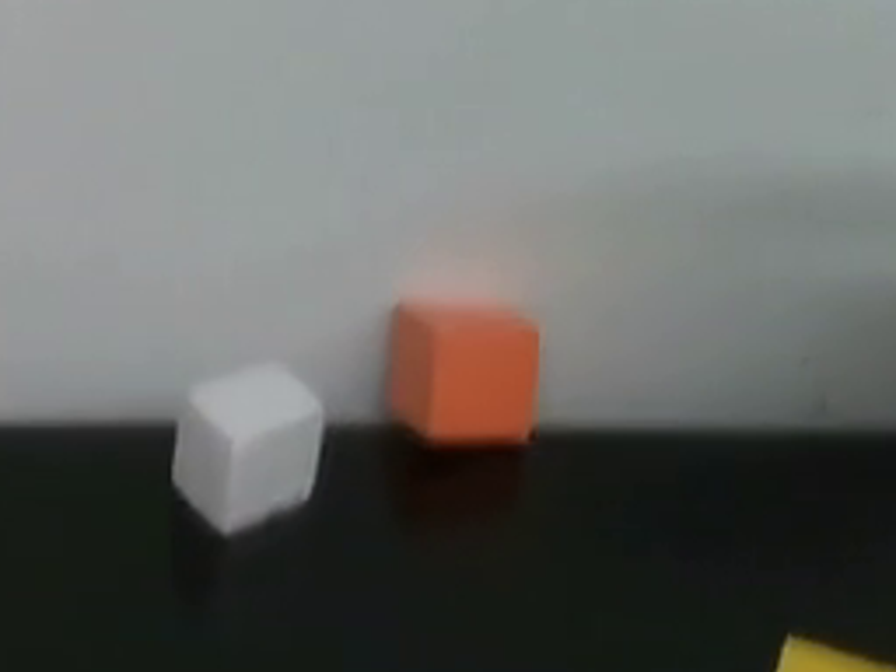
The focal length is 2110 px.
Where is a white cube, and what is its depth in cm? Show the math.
Pixel: (253, 428)
Edge pixels: (171, 473), (324, 422)
Size in the image = √((324 − 171)² + (473 − 422)²) = 161 px
Actual size ≈ 4.8 cm
Distance from the camera = focal length × actual size / size in the image = 2110 × 4.8 / 161 = 62.9 cm
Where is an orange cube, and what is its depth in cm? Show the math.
Pixel: (463, 358)
Edge pixels: (390, 374), (537, 374)
Size in the image = 537 − 390 = 147 px
Actual size ≈ 4.8 cm
Distance from the camera = focal length × actual size / size in the image = 2110 × 4.8 / 147 = 68.9 cm
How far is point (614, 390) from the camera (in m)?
0.720
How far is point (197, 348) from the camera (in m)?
0.678
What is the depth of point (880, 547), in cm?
68.2
